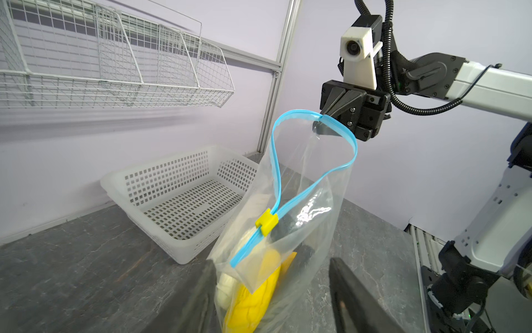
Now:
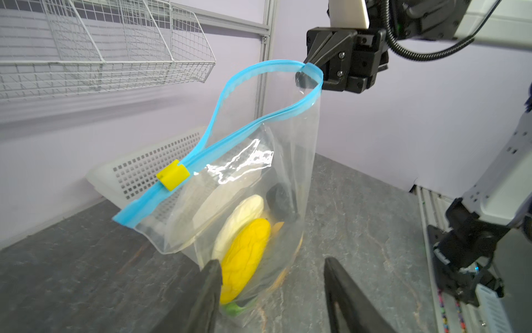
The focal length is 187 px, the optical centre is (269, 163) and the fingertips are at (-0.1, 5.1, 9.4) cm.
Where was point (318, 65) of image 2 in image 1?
[334, 117]
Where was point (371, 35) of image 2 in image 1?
[378, 96]
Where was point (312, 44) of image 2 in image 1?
[328, 97]
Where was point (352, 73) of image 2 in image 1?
[359, 124]
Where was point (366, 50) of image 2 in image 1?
[374, 108]
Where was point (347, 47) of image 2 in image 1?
[358, 104]
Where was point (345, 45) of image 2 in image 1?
[356, 102]
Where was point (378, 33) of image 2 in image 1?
[384, 97]
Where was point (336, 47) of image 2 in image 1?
[349, 103]
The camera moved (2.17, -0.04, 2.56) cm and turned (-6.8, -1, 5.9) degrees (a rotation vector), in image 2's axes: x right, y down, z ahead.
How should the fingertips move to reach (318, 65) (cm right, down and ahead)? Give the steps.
Match in image 1: (334, 117)
Lens distortion: small, but non-square pixels can throw off triangulation
Depth: about 22.3 cm
Right of the camera: about 5.8 cm
Down from the camera: about -10.9 cm
From the fingertips = (right, down, depth) - fingertips = (5.8, -10.9, 22.3) - (-0.1, 5.1, 9.4) = (5.9, -16.0, 12.9) cm
Between the fingers? no
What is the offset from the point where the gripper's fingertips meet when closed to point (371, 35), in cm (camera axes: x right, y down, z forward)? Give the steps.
Match in image 1: (378, 96)
Lens distortion: small, but non-square pixels can throw off triangulation
Depth: about 22.5 cm
Right of the camera: about 12.4 cm
Down from the camera: about -14.4 cm
From the fingertips = (right, down, depth) - fingertips = (12.4, -14.4, 22.5) - (-0.1, 5.1, 9.4) = (12.5, -19.5, 13.1) cm
Between the fingers? no
